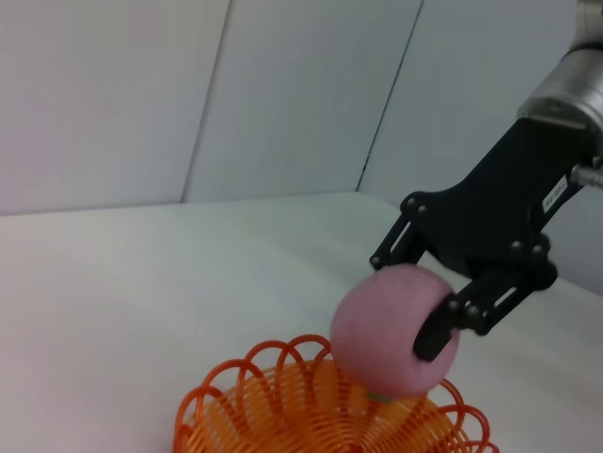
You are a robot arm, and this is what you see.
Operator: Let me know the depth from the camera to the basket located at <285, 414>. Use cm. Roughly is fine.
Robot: 30 cm
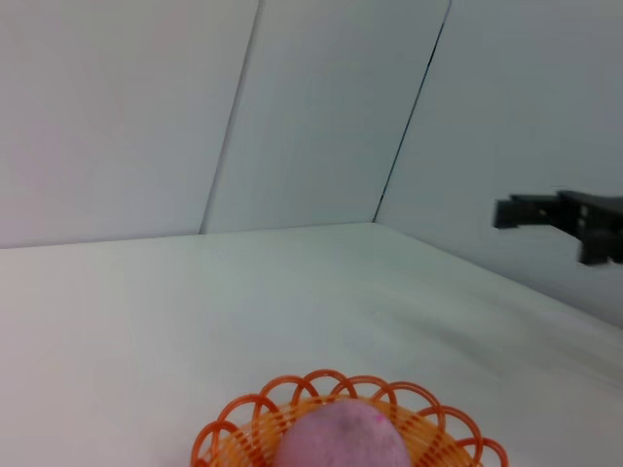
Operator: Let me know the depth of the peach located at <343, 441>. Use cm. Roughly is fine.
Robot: 26 cm
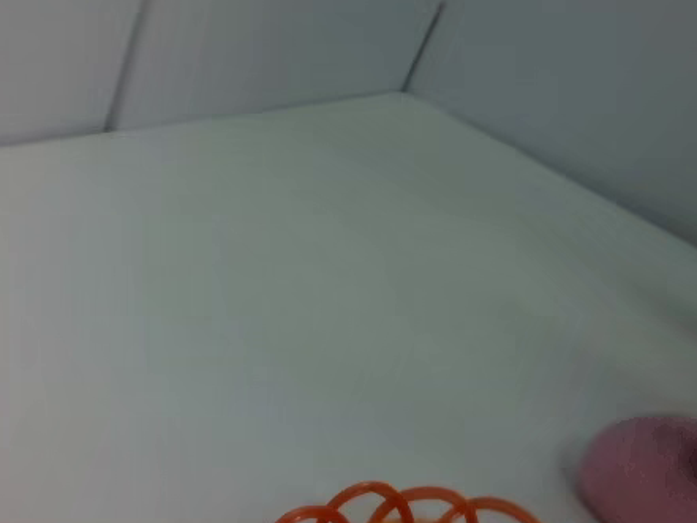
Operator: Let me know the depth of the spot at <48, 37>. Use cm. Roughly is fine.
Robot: 47 cm
